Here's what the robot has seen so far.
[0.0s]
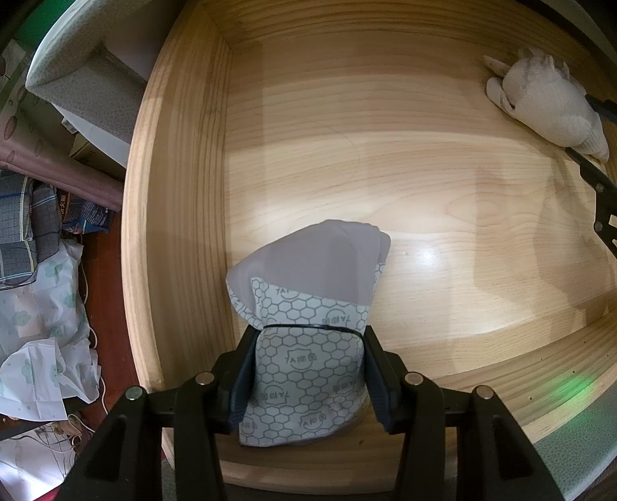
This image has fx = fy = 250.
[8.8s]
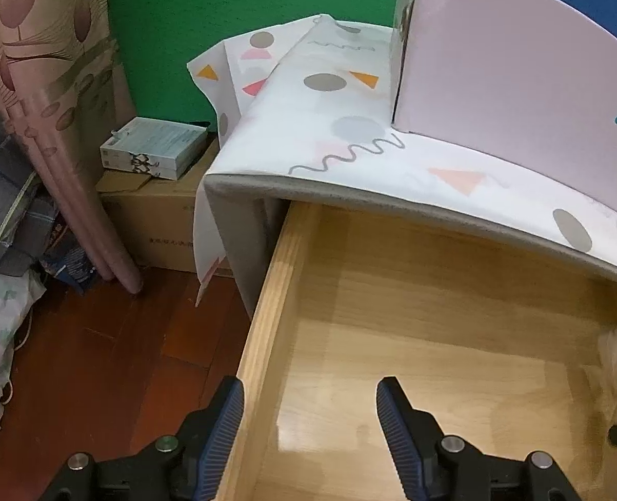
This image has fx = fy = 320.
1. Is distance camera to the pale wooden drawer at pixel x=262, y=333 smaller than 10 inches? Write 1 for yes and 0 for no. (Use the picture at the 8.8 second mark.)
1
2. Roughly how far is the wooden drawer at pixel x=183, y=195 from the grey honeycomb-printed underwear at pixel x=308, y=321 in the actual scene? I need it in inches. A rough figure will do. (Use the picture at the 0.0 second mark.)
Best guess: 3 inches.
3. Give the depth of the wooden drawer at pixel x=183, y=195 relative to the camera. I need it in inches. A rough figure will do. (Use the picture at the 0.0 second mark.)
It's 4 inches away.
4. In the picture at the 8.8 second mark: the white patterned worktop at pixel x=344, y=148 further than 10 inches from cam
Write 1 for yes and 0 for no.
0
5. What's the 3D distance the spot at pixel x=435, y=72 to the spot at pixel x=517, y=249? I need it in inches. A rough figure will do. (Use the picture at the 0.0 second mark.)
Close to 6 inches.
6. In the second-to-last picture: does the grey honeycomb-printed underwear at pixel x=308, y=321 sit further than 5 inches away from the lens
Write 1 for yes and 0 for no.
0
